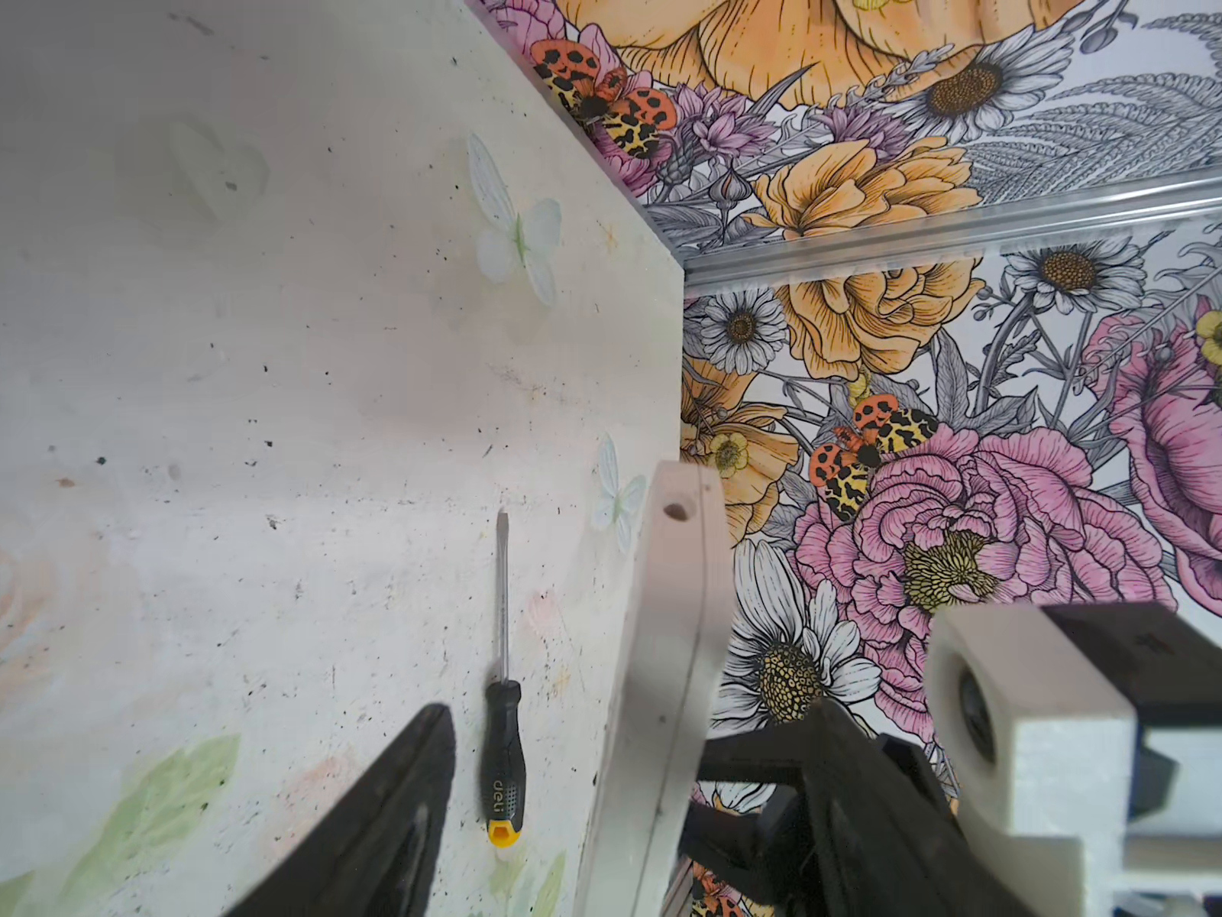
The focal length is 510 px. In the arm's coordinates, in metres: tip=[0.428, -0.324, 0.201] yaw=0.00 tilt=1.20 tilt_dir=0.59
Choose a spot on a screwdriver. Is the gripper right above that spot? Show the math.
Screwdriver: at (501, 775)
Going straight down, the gripper lands at: (124, 627)
Gap right in the picture ≈ 0.176 m
Gap up in the picture ≈ -0.121 m
Picture right, in the arm's axes = (cos(yaw), sin(yaw)) = (cos(0.00), sin(0.00)) = (1.000, 0.000)
Picture up, in the arm's axes = (-sin(yaw), cos(yaw)) = (0.000, 1.000)
Move = gap right · picture right + gap up · picture up = 0.176 · (1.000, 0.000) + (-0.121) · (0.000, 1.000) = (0.176, -0.121) m
New position = tip + move = (0.428, -0.324) + (0.176, -0.121) = (0.604, -0.445) m
Length of the move = √(0.176² + (-0.121)²) = 0.214 m
Lined up (within 0.02 m)? 0.214 ≥ 0.02, so no
